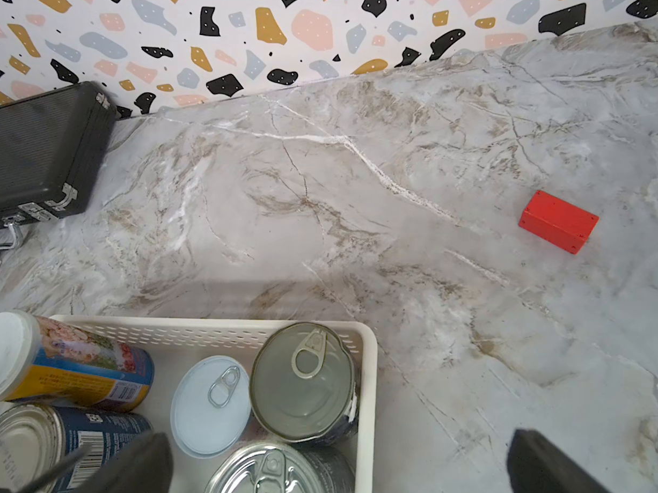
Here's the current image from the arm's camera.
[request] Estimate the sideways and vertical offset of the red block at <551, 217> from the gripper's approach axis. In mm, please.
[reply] Right 196 mm; down 45 mm.
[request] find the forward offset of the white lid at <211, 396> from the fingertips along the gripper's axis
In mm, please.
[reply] Around 159 mm.
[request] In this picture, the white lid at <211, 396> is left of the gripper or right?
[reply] Left.
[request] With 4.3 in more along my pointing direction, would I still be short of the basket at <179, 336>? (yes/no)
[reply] Yes.
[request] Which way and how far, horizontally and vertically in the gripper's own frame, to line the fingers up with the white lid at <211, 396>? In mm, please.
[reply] Left 113 mm; down 160 mm.
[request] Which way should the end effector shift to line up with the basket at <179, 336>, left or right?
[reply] Left.
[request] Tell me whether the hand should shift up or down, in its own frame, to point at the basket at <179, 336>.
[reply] Down.
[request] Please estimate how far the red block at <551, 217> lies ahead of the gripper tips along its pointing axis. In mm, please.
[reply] Around 256 mm.
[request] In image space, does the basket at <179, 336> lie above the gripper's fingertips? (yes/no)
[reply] Yes.
